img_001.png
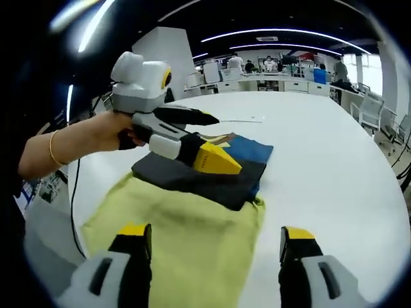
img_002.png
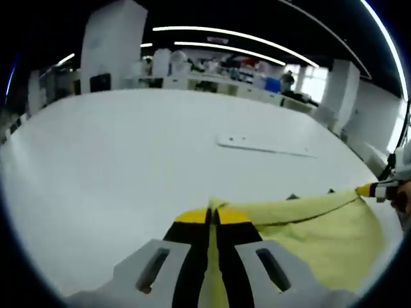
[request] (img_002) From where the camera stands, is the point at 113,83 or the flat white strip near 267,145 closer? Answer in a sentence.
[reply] In the comparison between the point at 113,83 and the flat white strip near 267,145, the closer to the camera is the flat white strip near 267,145.
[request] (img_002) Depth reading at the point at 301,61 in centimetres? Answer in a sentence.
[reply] Relative to the camera, the point at 301,61 sits at a depth of 395.2 centimeters.
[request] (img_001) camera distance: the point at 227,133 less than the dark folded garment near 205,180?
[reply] no
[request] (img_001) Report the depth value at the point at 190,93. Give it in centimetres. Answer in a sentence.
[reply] Relative to the camera, the point at 190,93 sits at a depth of 276.6 centimeters.
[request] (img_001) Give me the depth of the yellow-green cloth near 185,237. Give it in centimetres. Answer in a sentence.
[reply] The yellow-green cloth near 185,237 sits 16.4 centimeters from the camera.
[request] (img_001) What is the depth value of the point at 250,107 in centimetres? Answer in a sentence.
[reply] The depth of the point at 250,107 is 56.5 centimeters.
